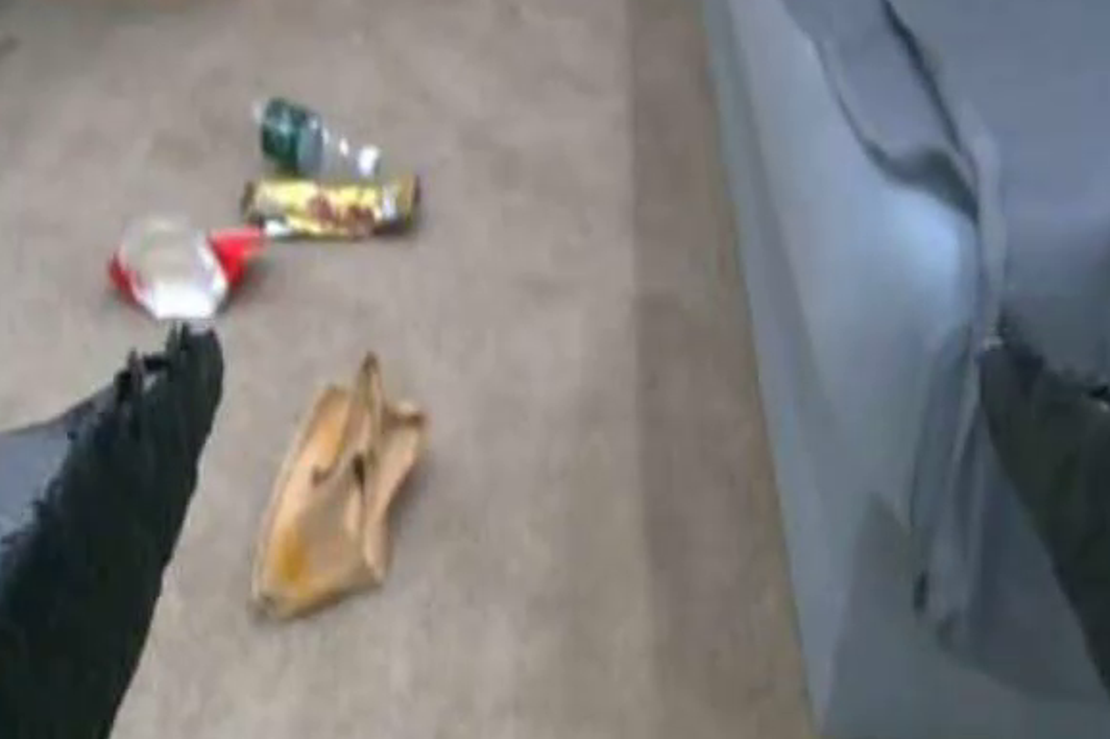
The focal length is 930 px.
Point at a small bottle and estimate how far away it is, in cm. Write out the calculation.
Location: (294, 139)
Edge pixels: (256, 118), (367, 179)
Size in pixels = √((367 − 256)² + (179 − 118)²) = 127 px
Physical size ≈ 14.8 cm
Depth = focal length × physical size / size in pixels = 930 × 14.8 / 127 = 108.4 cm
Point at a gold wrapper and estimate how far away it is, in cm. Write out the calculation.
Location: (281, 206)
Edge pixels: (242, 210), (415, 207)
Size in pixels = √((415 − 242)² + (210 − 207)²) = 173 px
Physical size ≈ 20.1 cm
Depth = focal length × physical size / size in pixels = 930 × 20.1 / 173 = 108.1 cm
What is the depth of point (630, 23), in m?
1.546
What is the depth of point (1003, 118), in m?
0.485
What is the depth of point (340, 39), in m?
1.477
